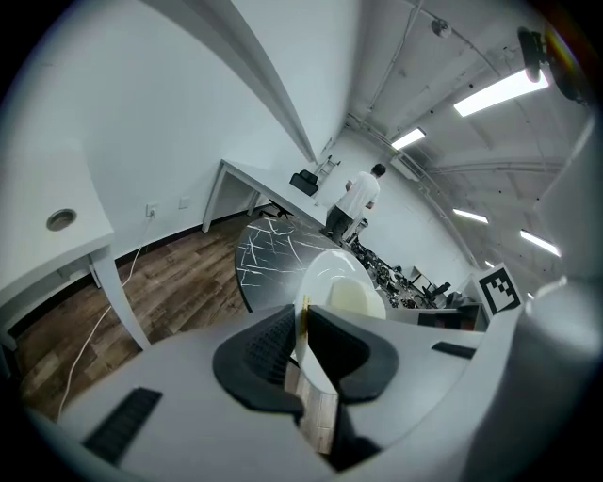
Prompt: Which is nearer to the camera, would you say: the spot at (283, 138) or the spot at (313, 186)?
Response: spot at (283, 138)

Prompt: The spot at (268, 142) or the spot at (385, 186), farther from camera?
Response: spot at (385, 186)

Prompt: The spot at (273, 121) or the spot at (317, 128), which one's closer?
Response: spot at (273, 121)

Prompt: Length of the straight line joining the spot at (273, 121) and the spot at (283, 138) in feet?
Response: 1.4

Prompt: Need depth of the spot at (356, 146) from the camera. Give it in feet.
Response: 12.6

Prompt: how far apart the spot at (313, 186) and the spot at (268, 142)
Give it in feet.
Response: 3.7

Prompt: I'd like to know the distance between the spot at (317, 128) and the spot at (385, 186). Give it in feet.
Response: 10.3

